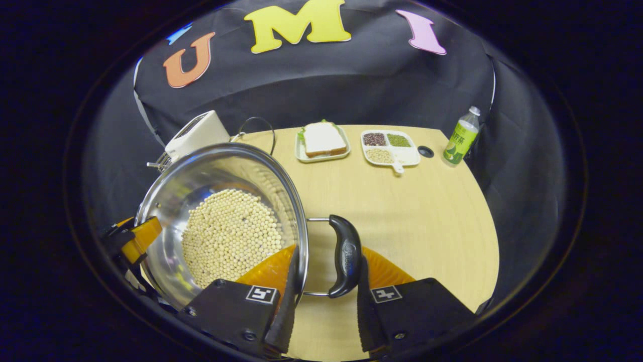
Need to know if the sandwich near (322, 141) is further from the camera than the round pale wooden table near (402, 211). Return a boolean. True
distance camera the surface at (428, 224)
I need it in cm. 28.0cm.
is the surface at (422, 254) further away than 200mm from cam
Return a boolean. True
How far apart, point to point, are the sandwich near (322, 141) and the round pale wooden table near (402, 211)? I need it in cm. 28.1cm.
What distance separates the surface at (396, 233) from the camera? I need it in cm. 28.7cm.
